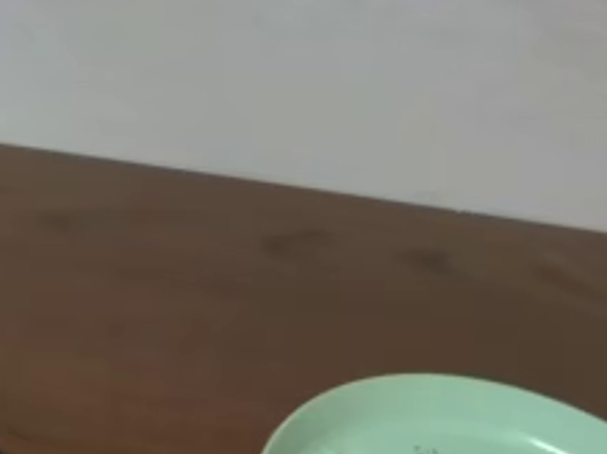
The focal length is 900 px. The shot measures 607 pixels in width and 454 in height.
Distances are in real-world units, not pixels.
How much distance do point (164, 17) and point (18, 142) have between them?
0.443 ft

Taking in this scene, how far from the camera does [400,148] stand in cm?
60.6

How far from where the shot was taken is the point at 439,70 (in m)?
0.585

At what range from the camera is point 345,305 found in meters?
0.491

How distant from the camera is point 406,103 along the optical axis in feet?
1.947

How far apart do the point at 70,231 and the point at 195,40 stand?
150 mm

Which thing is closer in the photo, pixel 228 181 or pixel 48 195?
pixel 48 195

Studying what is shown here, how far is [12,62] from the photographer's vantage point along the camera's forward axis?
1.891 ft

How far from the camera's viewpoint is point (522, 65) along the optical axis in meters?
0.585

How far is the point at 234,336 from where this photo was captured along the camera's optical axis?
1.454 ft

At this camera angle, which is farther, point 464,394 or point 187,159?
point 187,159

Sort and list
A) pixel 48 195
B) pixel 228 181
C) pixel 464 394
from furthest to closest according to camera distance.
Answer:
pixel 228 181
pixel 48 195
pixel 464 394

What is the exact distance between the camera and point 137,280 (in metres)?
0.472

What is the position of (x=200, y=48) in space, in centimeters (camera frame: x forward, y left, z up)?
(57.4, 6.7, 11.2)

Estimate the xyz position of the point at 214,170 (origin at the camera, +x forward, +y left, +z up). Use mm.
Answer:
(611, 62, 38)

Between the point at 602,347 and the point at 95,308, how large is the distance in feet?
0.878

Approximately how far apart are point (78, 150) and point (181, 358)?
0.781 feet

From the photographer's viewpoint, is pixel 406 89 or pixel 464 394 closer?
pixel 464 394

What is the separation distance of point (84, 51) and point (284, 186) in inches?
6.28

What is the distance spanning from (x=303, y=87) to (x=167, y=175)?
0.346ft

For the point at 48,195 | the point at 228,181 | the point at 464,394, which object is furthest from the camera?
the point at 228,181

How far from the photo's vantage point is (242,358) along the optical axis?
16.83 inches

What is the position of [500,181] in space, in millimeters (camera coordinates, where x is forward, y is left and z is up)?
(620, -125, 29)
